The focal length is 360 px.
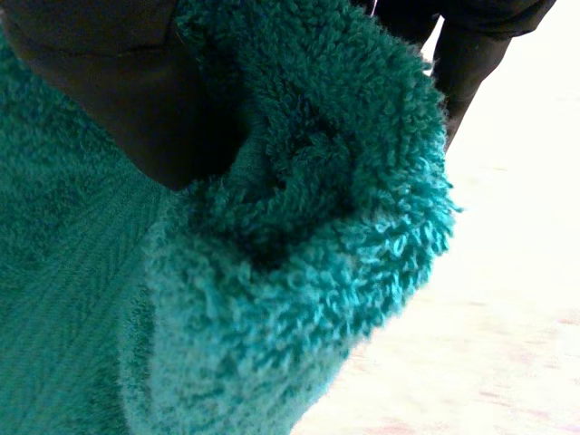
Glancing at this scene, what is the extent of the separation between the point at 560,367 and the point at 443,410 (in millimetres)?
193

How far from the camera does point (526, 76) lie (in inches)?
23.18

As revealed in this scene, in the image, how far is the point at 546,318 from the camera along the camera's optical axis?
0.544 m

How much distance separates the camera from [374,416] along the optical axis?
0.514 meters

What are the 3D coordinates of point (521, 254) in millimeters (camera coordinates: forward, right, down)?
(554, 367, 62)

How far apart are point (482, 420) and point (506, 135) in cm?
44.1

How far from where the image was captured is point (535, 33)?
1.961 ft

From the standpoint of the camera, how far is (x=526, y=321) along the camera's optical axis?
21.33 inches

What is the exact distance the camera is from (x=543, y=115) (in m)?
0.582

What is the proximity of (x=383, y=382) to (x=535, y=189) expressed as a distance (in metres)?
0.387

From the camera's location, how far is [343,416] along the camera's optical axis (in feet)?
1.678

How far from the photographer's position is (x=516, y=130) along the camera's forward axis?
57.6 cm

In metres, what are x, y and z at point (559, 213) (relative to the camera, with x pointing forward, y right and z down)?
(0.565, 0.436, -0.002)

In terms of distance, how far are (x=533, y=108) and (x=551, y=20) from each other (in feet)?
0.533

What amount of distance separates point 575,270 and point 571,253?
0.089 feet

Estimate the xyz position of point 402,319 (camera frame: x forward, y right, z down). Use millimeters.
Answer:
(532, 173, 157)

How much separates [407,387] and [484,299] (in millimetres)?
177

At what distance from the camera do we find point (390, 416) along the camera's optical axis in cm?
51.5
